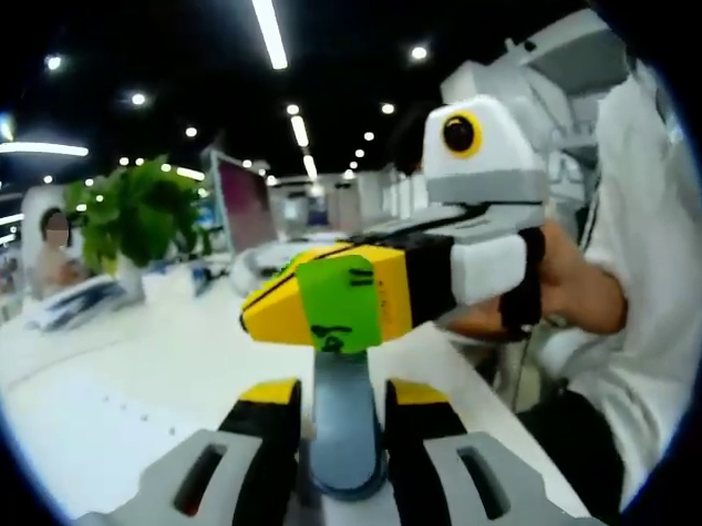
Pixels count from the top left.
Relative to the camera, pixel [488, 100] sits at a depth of 0.09 metres.
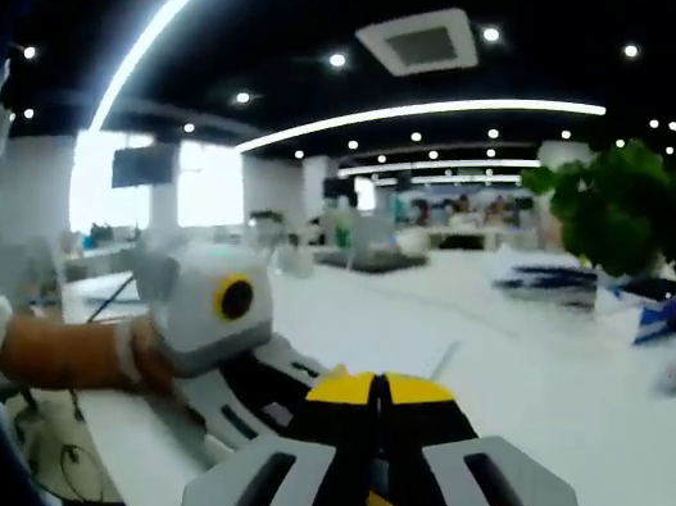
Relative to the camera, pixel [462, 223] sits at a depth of 3.60 metres.
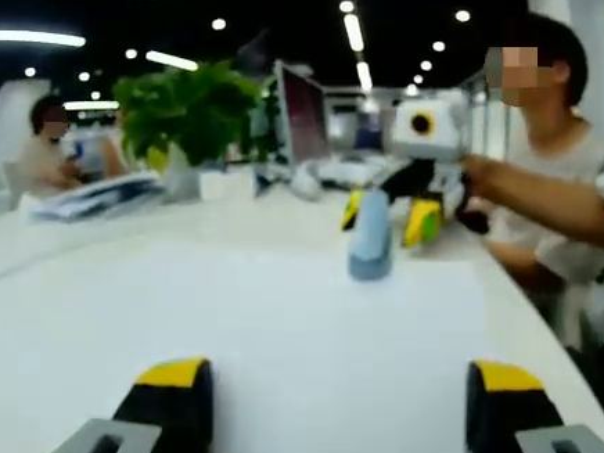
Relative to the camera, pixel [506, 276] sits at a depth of 0.19 metres.
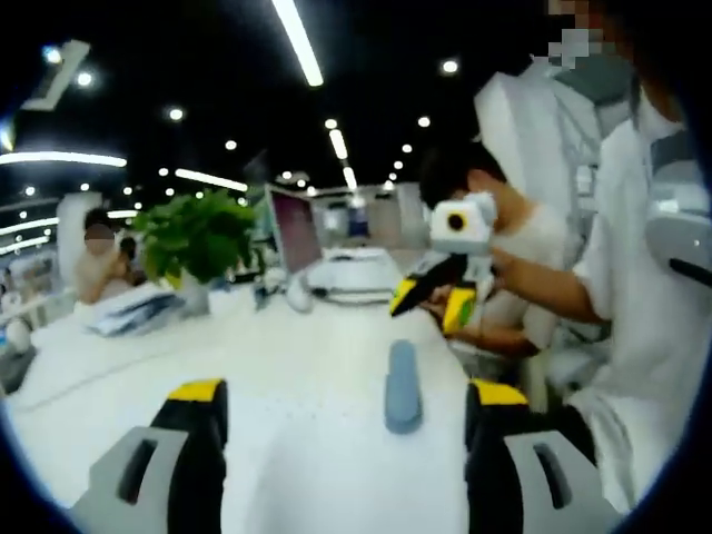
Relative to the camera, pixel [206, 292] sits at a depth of 0.44 metres.
